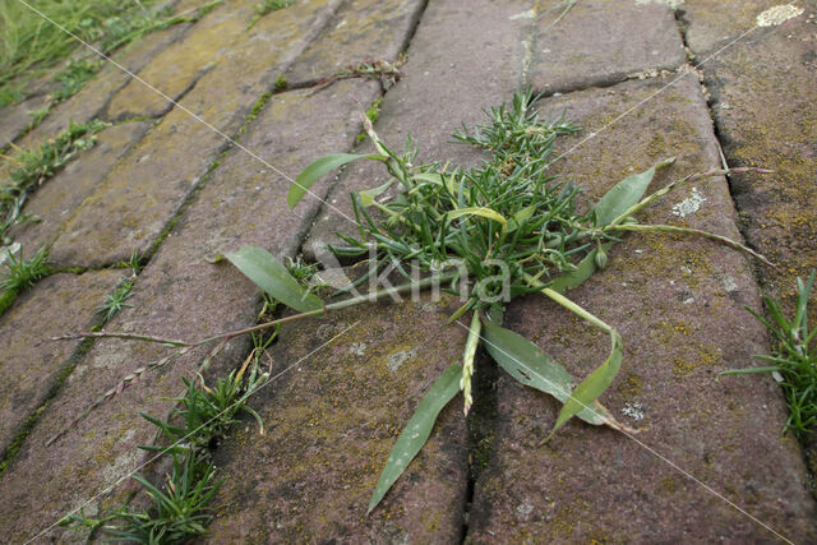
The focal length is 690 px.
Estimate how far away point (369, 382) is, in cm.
25.8
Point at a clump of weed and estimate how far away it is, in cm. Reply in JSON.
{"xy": [792, 359], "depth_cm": 22.1}
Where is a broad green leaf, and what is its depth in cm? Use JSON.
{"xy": [418, 430], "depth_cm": 23.6}
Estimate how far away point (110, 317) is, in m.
0.321
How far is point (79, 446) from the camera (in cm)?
26.9
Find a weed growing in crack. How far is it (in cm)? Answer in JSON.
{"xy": [478, 255], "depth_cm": 27.2}
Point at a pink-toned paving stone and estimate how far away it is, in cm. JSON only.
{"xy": [74, 185], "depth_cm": 43.2}
